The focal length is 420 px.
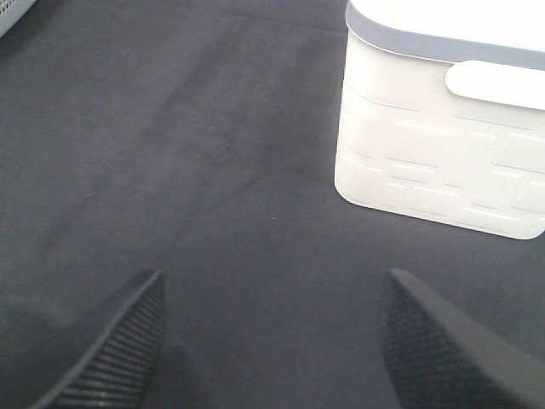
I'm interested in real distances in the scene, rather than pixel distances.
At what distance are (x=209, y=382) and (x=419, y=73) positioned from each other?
287 millimetres

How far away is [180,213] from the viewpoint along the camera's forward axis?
0.448 m

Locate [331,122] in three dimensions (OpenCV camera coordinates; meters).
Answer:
(0.076, -0.086, 0.545)

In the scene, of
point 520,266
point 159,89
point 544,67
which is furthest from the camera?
point 159,89

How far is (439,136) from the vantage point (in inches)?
13.93

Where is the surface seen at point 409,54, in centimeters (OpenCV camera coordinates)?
(9.5, -9.4, 29.9)

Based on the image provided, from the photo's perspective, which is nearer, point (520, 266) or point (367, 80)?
point (367, 80)

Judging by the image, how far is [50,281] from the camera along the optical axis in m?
0.396

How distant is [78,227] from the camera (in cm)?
43.5

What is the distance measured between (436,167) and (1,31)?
63.6 cm

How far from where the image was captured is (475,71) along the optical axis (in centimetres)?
29.6

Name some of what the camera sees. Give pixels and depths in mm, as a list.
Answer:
- white basket [443, 145]: 360 mm

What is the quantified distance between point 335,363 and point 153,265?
0.188 meters

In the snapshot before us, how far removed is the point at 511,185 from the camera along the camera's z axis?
377mm

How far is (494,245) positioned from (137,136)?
16.32 inches

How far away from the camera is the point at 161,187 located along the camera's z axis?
1.540ft

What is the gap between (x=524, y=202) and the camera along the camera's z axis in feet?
1.283

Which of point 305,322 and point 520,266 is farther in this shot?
point 520,266
